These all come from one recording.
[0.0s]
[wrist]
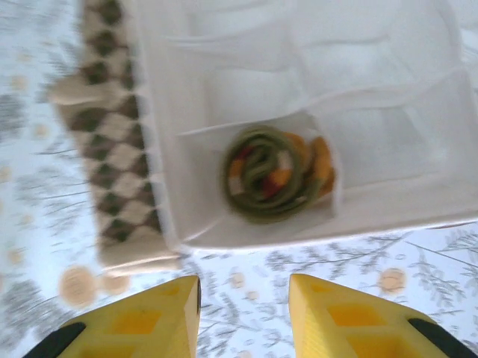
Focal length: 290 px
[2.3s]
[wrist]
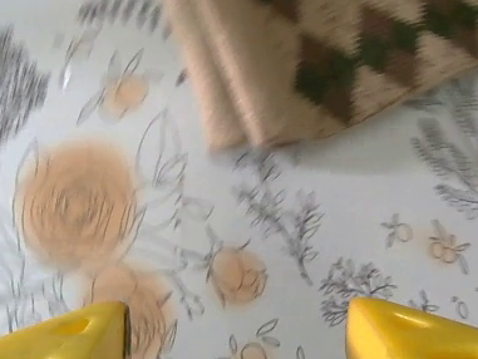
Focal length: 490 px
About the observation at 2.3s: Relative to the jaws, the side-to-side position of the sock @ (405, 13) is 6 cm right.
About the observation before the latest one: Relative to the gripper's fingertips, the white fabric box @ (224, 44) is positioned 1 cm left, 7 cm up and 22 cm forward.
